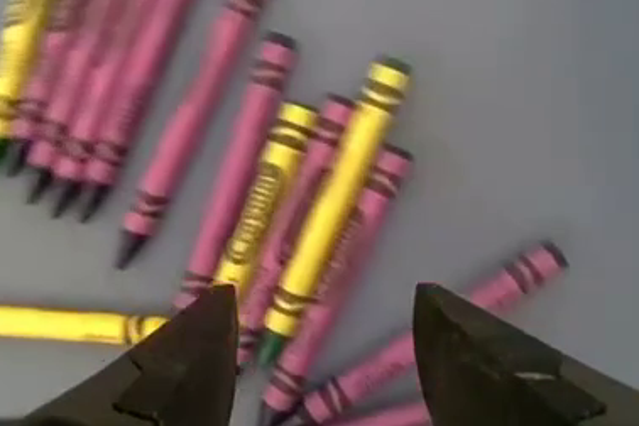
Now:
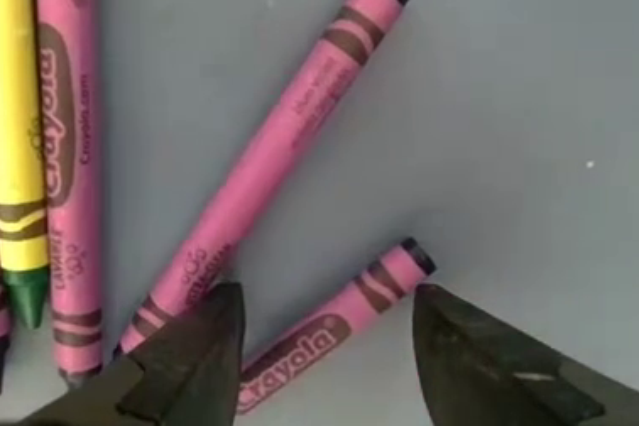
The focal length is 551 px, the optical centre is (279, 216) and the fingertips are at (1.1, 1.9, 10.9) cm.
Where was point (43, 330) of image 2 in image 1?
[262, 372]
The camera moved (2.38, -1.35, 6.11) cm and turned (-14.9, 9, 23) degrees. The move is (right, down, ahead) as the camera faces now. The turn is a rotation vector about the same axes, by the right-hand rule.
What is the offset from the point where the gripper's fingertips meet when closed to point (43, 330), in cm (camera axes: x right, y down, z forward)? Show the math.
Match in image 1: (262, 372)
Lens distortion: small
Corrected for the turn = (262, 372) rotated by (14.9, -9, -23) degrees = (211, 240)
Shift in x = 211 - 43 = 168 px
Pixels from centre = 211 - 279 = -68 px
Depth = (focal length · move right - pixels from centre · move ahead) / shift = (551 · 2.38 - (-68) · 6.11) / 168 = (1311.38 - (-415.48)) / 168 = 1726.86 / 168 = 10.3 cm
Right of the camera = (x - centre x) · depth / focal length = (43 - 279) · 10.3 / 551 = -4.4 cm
Down from the camera = (y - centre y) · depth / focal length = (330 - 216) · 10.3 / 551 = 2.1 cm
Offset = (right, down, depth) - fingertips = (-4.4, 2.1, 10.3) - (1.1, 1.9, 10.9) = (-5.5, 0.2, -0.6) cm
Would the fingertips close on that exact spot? no
